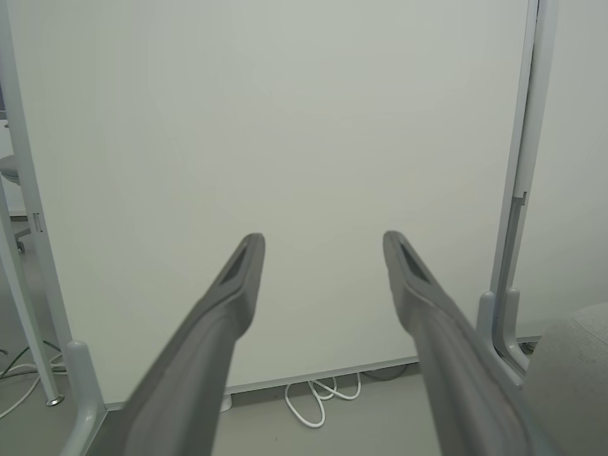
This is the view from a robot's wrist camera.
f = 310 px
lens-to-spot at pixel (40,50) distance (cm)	51.4
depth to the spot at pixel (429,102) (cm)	61.0
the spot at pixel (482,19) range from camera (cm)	57.3
